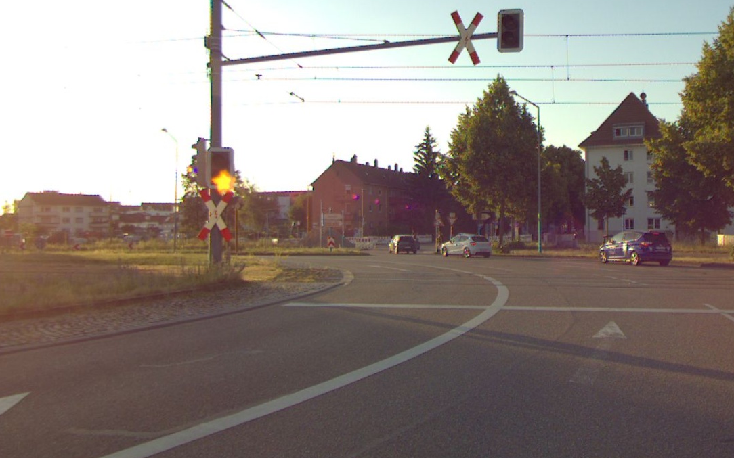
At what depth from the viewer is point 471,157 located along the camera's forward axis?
46.2m

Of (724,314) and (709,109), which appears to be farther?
(709,109)

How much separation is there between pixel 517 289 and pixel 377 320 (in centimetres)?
552

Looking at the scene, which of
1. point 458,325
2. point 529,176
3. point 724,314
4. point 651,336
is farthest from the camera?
point 529,176

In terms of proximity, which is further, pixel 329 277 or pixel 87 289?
pixel 329 277

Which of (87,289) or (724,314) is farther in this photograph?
(87,289)

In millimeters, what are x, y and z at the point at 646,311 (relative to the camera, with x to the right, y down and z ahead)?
(4700, 1342, 10710)

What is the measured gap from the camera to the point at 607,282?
16.2 meters

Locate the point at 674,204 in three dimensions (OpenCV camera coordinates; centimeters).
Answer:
(2043, -155, 4197)

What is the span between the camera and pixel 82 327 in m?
9.37

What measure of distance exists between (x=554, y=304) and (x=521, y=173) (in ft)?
107

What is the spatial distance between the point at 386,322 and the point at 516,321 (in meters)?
1.94

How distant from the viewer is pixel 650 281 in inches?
646

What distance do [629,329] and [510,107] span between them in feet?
127

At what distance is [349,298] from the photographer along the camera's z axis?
13.0 metres

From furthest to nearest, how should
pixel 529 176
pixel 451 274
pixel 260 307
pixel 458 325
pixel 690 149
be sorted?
pixel 529 176
pixel 690 149
pixel 451 274
pixel 260 307
pixel 458 325

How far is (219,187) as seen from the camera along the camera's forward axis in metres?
17.3

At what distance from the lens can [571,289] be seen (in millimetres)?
14294

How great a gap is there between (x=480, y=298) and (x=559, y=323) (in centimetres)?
310

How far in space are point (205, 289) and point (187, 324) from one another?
3944mm

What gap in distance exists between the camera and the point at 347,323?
9576 millimetres

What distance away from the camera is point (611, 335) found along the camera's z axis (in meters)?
8.48

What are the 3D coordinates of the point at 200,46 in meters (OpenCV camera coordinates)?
(-4.02, -4.33, 17.06)
